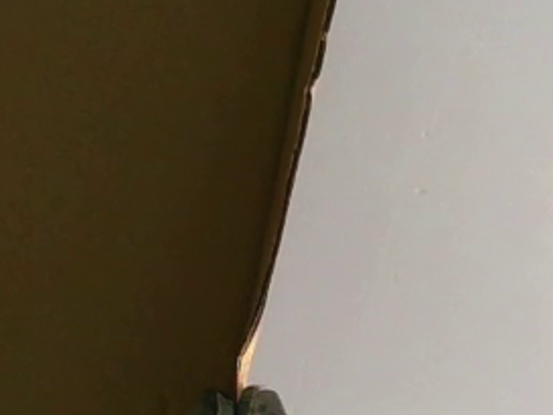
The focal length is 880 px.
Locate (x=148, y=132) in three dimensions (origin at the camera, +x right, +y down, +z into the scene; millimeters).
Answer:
(-24, -14, 166)

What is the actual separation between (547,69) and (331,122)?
158mm

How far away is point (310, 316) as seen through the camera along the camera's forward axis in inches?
25.36

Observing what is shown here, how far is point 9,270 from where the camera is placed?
0.551 ft

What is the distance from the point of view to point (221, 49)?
16.5 centimetres

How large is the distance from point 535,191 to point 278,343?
21.8 cm

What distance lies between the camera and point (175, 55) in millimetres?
166

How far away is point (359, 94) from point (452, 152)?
0.261ft

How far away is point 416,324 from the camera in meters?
0.650

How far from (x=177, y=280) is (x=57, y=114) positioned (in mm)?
39

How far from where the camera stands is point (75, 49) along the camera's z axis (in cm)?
16.8

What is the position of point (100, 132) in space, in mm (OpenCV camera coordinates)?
(-33, -14, 167)

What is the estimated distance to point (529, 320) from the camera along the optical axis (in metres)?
0.652

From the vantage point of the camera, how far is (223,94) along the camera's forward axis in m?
0.164

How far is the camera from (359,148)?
2.071ft

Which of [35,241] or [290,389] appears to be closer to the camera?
[35,241]

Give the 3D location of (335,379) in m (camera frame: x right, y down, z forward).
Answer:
(0.044, 0.130, 0.651)

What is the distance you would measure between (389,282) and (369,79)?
0.479ft

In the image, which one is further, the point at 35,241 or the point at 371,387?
the point at 371,387

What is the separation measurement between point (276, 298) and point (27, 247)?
48.0cm
